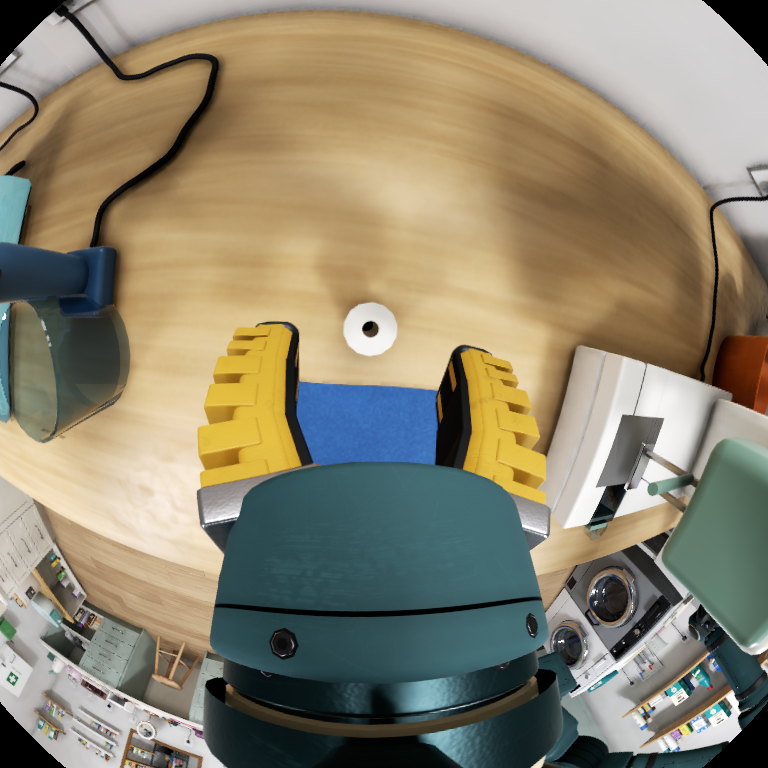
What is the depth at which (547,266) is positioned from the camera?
7.67 inches

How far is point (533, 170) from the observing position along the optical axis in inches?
6.83

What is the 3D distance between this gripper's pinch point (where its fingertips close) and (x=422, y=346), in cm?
9.1

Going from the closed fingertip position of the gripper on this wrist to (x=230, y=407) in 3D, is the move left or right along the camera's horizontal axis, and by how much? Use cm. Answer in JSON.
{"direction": "left", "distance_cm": 3.6}

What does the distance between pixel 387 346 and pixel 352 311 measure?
26 mm

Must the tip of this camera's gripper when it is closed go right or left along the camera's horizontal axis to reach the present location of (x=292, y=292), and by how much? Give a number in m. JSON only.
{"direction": "left", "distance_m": 0.055}

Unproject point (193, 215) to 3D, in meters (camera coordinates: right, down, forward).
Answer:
(-0.134, -0.118, 0.158)

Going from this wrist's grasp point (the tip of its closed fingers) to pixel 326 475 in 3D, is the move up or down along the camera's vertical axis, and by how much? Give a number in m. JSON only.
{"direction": "down", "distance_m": 0.016}

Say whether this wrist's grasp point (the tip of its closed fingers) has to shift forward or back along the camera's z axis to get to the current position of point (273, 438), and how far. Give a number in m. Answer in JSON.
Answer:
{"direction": "back", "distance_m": 0.051}

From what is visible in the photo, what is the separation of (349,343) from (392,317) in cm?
2.6

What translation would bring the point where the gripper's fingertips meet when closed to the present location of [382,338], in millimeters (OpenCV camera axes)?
(3, -21, 36)

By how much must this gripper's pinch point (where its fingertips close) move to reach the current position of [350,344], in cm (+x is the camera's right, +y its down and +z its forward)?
(-1.3, -1.8, 3.5)

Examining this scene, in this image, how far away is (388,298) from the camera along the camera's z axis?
0.624ft

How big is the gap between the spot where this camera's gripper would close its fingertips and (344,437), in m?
0.103

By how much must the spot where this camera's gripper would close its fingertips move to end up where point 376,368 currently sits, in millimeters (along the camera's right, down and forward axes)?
(-1, -8, 83)

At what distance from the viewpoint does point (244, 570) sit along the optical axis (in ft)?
0.119

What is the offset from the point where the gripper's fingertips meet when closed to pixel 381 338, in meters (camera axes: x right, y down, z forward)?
(0.003, -0.021, 0.036)

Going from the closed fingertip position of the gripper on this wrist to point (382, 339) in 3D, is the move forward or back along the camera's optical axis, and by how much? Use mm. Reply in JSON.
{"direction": "forward", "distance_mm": 37}

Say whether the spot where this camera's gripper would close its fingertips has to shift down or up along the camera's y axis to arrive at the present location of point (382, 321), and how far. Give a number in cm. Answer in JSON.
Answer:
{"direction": "up", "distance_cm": 3.0}

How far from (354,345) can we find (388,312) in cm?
2.4
